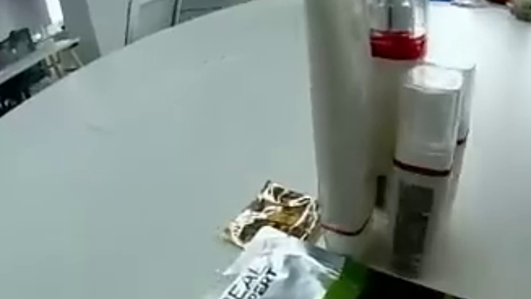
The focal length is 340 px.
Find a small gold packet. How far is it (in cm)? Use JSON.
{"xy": [284, 208], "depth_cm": 25.6}
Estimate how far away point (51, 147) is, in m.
0.417
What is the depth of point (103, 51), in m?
2.197
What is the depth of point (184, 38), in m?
0.823
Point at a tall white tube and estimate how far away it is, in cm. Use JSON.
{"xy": [335, 8], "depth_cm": 12.2}
